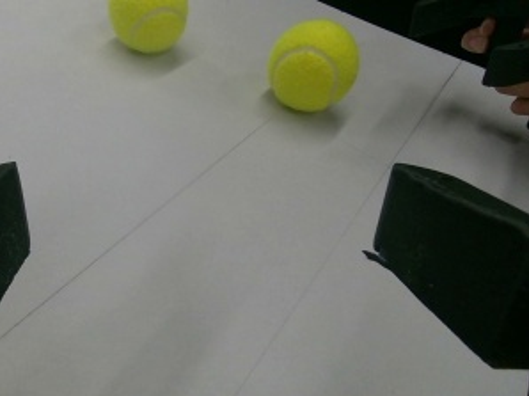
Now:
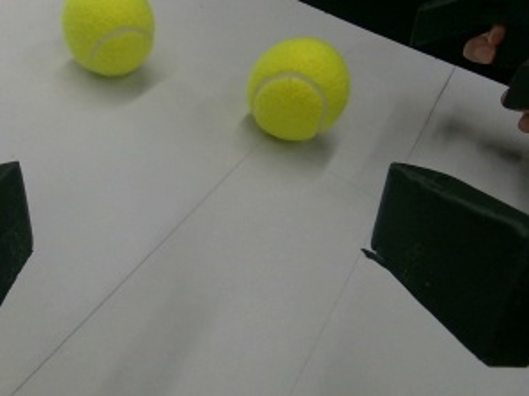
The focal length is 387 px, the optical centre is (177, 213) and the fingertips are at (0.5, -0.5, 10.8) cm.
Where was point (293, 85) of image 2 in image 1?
[308, 57]
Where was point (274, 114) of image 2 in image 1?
[291, 84]
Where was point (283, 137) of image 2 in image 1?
[298, 108]
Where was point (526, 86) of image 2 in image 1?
[499, 67]
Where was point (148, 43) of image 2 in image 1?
[182, 23]
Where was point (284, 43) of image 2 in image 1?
[302, 23]
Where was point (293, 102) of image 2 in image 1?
[308, 72]
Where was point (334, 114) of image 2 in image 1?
[345, 86]
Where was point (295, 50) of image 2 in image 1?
[311, 27]
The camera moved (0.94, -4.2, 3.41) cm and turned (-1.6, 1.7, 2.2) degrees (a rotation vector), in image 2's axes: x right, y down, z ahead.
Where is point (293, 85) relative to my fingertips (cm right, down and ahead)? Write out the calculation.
In image 1: (308, 57)
Lens distortion: small
With the camera's turn undone = (308, 57) rotated by (1.6, -1.7, -2.2) degrees = (291, 41)
Shift in y = 41 - 85 = -44 px
Pixels from centre = 41 - 213 = -172 px
Depth = (focal length × move down - pixels from centre × move ahead) / shift = (387 × (-4.2) - (-172) × 3.41) / (-44) = (-1625.4 - (-586.52)) / (-44) = -1038.88 / (-44) = 23.6 cm
Right of the camera = (x - centre x) × depth / focal length = (293 - 177) × 23.6 / 387 = 7.1 cm
Down from the camera = (y - centre y) × depth / focal length = (85 - 213) × 23.6 / 387 = -7.8 cm
Offset = (right, down, depth) - fingertips = (7.1, -7.8, 23.6) - (0.5, -0.5, 10.8) = (6.6, -7.3, 12.8) cm
Would closing now pinch that exact spot? no
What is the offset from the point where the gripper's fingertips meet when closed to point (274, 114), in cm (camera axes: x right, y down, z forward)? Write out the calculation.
In image 1: (291, 84)
Lens distortion: small
With the camera's turn undone = (291, 84) rotated by (1.6, -1.7, -2.2) degrees = (274, 69)
Shift in y = 69 - 114 = -45 px
Pixels from centre = 69 - 213 = -144 px
Depth = (focal length × move down - pixels from centre × move ahead) / shift = (387 × (-4.2) - (-144) × 3.41) / (-45) = (-1625.4 - (-491.04)) / (-45) = -1134.36 / (-45) = 25.2 cm
Right of the camera = (x - centre x) × depth / focal length = (274 - 177) × 25.2 / 387 = 6.3 cm
Down from the camera = (y - centre y) × depth / focal length = (114 - 213) × 25.2 / 387 = -6.4 cm
Offset = (right, down, depth) - fingertips = (6.3, -6.4, 25.2) - (0.5, -0.5, 10.8) = (5.8, -5.9, 14.4) cm
Would closing now pinch that exact spot? no
